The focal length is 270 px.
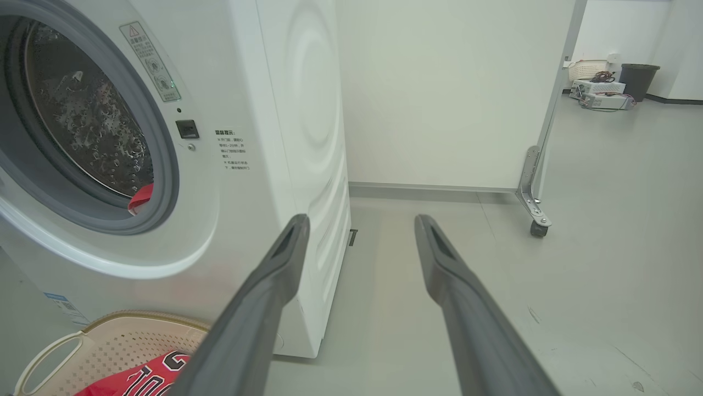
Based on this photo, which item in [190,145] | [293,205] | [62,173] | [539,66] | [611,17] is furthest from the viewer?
[611,17]

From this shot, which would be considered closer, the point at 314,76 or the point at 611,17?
the point at 314,76

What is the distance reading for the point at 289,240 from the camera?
9.6cm

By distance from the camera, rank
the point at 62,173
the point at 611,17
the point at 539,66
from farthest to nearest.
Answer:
the point at 611,17 > the point at 539,66 > the point at 62,173

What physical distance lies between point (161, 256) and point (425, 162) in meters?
0.804

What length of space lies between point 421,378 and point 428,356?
4.9 centimetres

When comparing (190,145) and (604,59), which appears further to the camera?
(604,59)

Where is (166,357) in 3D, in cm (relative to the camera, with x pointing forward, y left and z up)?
(49.2, 34.5, -26.7)

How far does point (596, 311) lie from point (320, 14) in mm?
878

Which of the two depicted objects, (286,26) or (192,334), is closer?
(286,26)

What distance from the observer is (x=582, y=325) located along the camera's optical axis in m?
0.575

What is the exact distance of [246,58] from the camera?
258 mm

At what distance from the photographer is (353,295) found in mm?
698

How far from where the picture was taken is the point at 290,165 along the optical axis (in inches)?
14.71

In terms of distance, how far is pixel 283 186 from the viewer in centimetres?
35.3

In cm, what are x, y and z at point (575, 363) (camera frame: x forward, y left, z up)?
(50.8, -45.4, -29.6)

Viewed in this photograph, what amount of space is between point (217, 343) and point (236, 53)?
274mm

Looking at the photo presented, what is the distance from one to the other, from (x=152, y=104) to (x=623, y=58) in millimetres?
3980

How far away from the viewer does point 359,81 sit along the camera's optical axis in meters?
0.829

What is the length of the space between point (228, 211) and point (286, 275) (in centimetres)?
29.9

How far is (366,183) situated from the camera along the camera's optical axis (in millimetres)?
1016

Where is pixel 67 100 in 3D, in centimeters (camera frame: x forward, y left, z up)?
(49.0, 54.3, 22.1)

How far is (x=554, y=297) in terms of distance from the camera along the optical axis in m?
0.644
